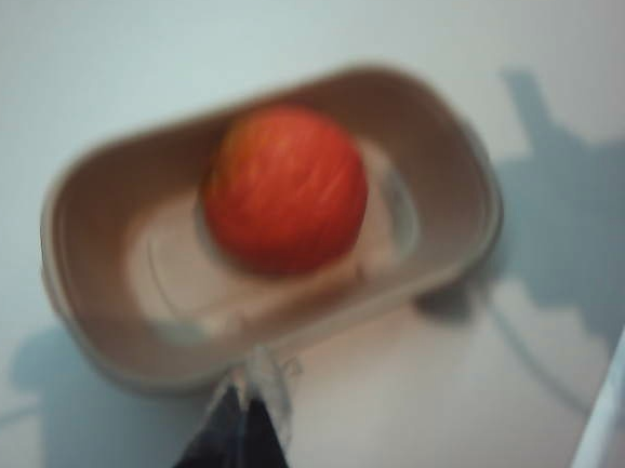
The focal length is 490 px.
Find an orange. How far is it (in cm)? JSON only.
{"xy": [286, 189], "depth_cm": 18.3}
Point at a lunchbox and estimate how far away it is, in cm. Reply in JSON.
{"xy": [75, 275], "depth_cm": 19.7}
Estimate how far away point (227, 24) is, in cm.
28.6
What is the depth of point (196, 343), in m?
0.224
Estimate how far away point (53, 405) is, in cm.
22.0
